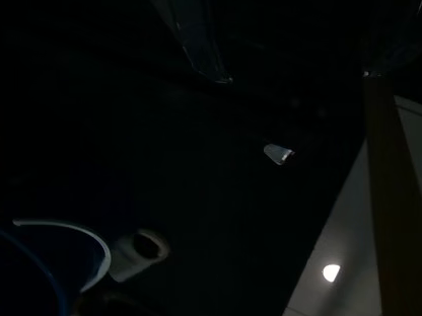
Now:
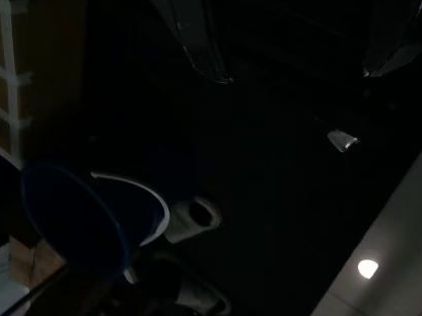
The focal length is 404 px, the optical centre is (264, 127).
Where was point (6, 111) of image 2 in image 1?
out of view
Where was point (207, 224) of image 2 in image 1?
[155, 256]
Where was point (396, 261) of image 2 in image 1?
[352, 264]
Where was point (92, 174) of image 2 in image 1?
[15, 222]
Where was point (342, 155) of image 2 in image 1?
[280, 168]
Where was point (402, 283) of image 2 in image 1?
[358, 287]
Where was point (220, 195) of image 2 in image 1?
[164, 225]
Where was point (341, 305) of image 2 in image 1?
out of view
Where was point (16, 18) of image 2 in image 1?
out of view
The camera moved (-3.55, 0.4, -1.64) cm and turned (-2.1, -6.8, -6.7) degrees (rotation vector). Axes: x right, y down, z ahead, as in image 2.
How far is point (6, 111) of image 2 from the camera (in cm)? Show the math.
In image 1: out of view, so can't triangulate
Depth by eye: about 75.7 cm
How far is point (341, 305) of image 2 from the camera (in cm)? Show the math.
In image 1: out of view, so can't triangulate
Depth by eye: about 101.7 cm
